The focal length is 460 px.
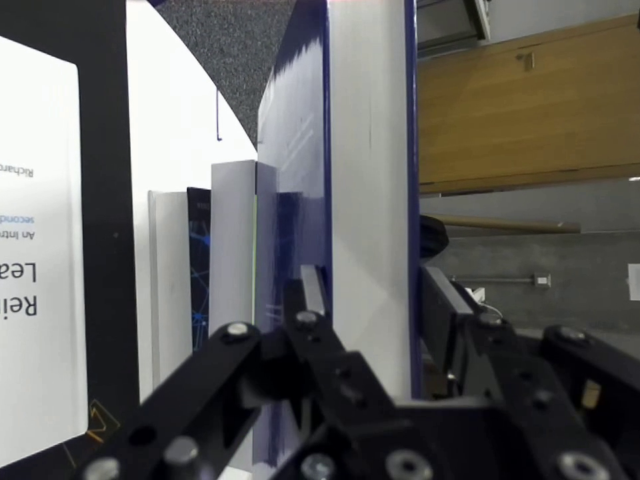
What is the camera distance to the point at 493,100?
356.4 cm

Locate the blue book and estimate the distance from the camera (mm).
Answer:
(370, 173), 170 mm

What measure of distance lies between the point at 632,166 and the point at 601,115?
402mm

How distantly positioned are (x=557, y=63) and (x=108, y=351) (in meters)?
3.821

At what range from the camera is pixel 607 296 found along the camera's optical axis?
2.850m

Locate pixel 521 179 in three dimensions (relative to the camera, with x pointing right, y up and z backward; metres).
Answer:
(1.437, 0.435, -3.426)

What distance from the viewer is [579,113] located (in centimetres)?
331.6

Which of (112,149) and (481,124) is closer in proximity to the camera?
(112,149)

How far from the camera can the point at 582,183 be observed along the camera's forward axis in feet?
10.752

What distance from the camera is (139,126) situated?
0.381m

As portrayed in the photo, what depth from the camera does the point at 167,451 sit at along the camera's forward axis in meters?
0.078

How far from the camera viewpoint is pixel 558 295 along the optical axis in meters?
2.958

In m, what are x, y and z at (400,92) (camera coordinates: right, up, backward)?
(0.030, 0.056, -0.177)

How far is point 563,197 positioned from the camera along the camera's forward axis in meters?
3.337

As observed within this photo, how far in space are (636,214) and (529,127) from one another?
2.918 feet

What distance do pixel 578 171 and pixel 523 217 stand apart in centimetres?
45.0

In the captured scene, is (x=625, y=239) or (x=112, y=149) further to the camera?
(x=625, y=239)
